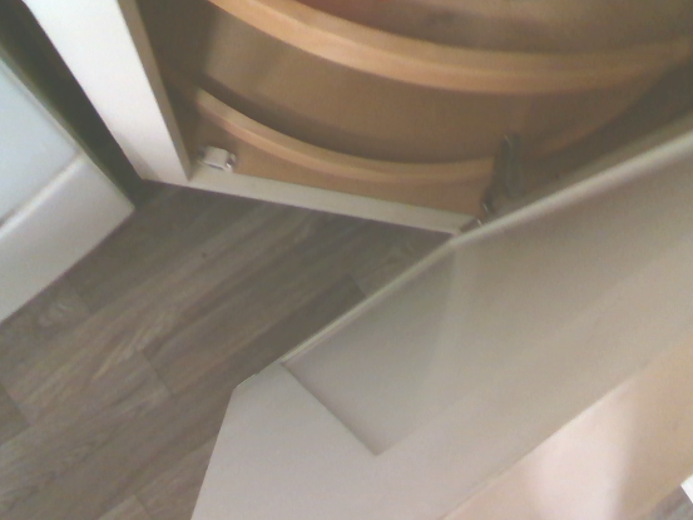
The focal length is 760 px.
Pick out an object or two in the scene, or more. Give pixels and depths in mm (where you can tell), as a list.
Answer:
- curved shelves [384, 171]: 761 mm
- door panel [495, 372]

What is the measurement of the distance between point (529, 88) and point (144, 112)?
10.74 inches

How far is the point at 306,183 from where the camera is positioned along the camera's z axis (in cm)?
81.8

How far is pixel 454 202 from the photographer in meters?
0.826

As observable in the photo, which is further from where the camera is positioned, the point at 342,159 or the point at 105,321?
the point at 105,321

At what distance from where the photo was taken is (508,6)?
0.506 metres

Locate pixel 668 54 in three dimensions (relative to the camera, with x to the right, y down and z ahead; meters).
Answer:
(0.214, -0.137, 0.507)

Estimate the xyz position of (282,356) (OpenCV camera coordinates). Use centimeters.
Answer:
(-7.2, 10.9, 85.6)

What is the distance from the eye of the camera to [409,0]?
0.493 metres

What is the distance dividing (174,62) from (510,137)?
0.349 meters

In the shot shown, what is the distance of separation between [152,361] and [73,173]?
0.342 meters

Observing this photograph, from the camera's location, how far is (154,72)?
49.7cm

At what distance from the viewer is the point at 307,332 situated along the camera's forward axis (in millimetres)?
907

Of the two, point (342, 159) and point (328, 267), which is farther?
point (328, 267)

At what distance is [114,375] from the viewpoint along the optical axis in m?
0.875

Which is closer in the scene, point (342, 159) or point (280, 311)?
point (342, 159)

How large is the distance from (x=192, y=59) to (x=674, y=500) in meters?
0.780

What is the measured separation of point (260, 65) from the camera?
2.559 feet
